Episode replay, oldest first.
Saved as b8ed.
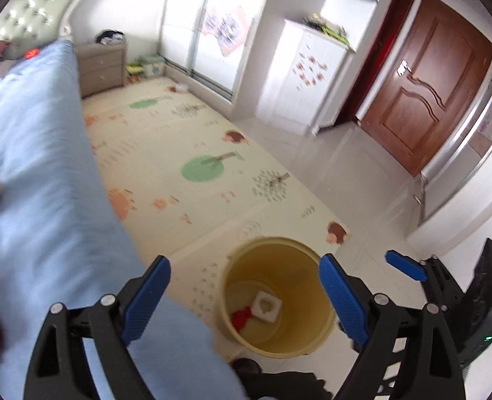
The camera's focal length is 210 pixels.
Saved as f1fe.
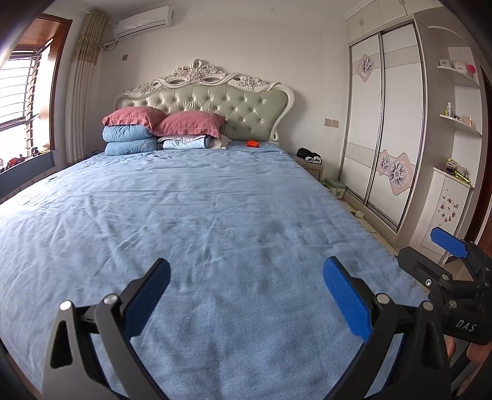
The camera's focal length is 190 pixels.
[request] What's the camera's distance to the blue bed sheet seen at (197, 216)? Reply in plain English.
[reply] The camera is separated from the blue bed sheet seen at (197, 216) by 46.9cm.
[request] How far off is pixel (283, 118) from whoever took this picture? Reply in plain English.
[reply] The image puts pixel (283, 118) at a depth of 184.1cm.
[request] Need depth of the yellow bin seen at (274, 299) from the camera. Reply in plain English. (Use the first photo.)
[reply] The yellow bin seen at (274, 299) lies at roughly 59.6cm from the camera.
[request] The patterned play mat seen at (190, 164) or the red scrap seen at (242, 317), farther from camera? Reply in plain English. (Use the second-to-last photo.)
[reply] As for the patterned play mat seen at (190, 164) and the red scrap seen at (242, 317), the farther away is the patterned play mat.
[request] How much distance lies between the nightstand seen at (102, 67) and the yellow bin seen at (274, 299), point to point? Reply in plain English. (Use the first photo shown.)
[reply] Between the nightstand seen at (102, 67) and the yellow bin seen at (274, 299), the distance is 179.3cm.
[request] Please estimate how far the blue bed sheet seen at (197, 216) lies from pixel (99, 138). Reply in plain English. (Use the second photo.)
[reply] In the real scene, the blue bed sheet seen at (197, 216) and pixel (99, 138) are separated by 232.9cm, point to point.
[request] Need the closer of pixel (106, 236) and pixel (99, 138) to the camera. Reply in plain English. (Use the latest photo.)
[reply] In the comparison between pixel (106, 236) and pixel (99, 138), the closer to the camera is pixel (106, 236).
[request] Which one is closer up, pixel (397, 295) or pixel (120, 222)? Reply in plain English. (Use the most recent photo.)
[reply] Looking at pixel (397, 295) and pixel (120, 222), what sits nearer the lens is pixel (397, 295).
